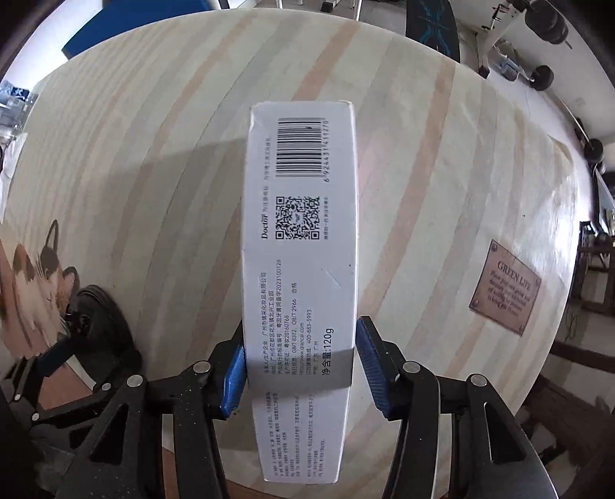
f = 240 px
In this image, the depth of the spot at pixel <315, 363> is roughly 8.9 cm.
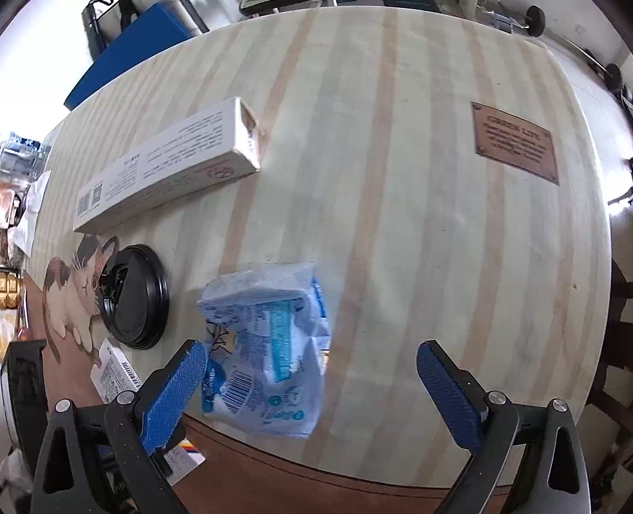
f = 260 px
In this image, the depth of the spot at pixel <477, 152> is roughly 15.1 cm.
